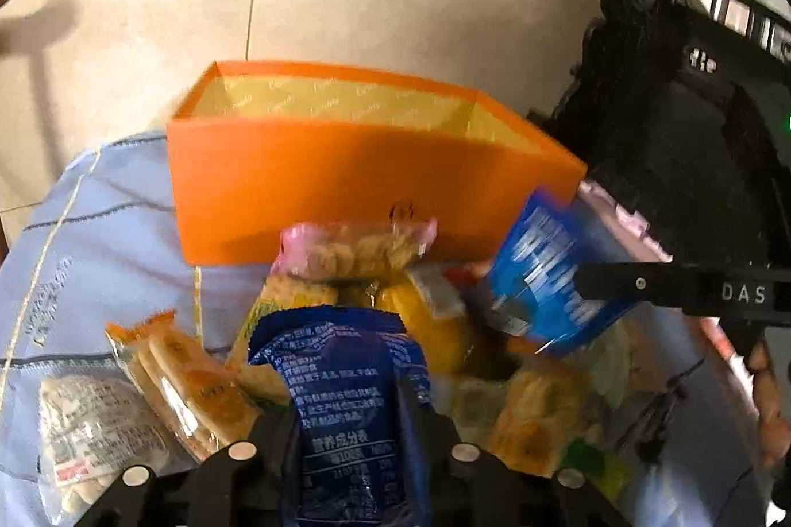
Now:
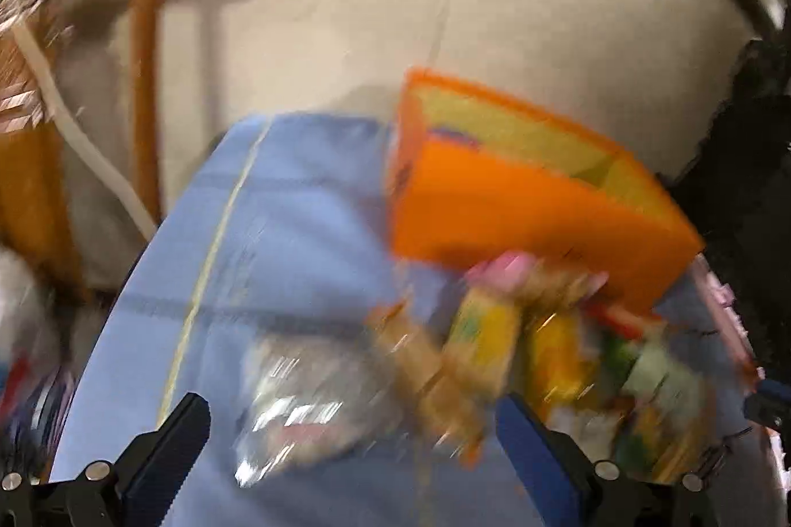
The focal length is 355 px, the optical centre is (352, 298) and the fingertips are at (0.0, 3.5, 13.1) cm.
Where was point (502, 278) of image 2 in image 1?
[292, 254]
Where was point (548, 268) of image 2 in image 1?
[360, 231]
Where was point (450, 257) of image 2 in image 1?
[246, 249]
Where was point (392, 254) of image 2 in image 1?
[186, 263]
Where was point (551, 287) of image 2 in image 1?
[367, 253]
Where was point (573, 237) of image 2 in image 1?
[396, 190]
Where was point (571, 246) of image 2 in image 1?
[395, 202]
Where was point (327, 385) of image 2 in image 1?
[75, 422]
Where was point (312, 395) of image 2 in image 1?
[68, 434]
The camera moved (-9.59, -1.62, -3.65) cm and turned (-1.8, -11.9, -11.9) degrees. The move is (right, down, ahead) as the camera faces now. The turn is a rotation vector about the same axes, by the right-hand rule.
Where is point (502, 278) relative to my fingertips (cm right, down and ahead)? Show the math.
Same point in image 1: (292, 254)
Lens distortion: too large to triangulate
Estimated depth ≈ 24.6 cm
Right of the camera ≈ 11.1 cm
Down from the camera ≈ -1.5 cm
From the fingertips = (right, down, depth) − fingertips = (11.1, -1.5, 24.6) − (0.0, 3.5, 13.1) = (11.1, -5.0, 11.5) cm
Is that point where the fingertips would close? no
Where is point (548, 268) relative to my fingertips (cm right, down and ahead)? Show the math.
Same point in image 1: (360, 231)
Lens distortion: too large to triangulate
Estimated depth ≈ 24.4 cm
Right of the camera ≈ 15.2 cm
Down from the camera ≈ -2.4 cm
From the fingertips = (right, down, depth) − fingertips = (15.2, -2.4, 24.4) − (0.0, 3.5, 13.1) = (15.2, -5.9, 11.3) cm
Is that point where the fingertips would close? no
